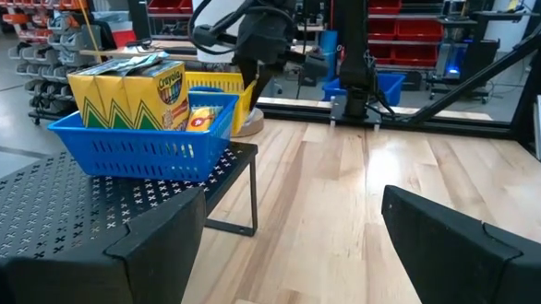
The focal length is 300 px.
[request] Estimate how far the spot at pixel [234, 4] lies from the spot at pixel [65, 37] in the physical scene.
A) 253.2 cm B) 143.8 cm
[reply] A
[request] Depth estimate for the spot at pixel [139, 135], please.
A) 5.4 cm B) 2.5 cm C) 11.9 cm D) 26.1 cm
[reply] D
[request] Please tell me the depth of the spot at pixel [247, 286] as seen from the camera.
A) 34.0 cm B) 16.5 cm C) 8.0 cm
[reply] A
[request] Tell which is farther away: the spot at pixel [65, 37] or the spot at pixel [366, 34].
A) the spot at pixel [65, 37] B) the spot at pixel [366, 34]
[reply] A
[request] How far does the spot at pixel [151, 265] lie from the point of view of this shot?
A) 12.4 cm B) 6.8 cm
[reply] B
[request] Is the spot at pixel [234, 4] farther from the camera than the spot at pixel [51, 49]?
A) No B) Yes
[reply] A
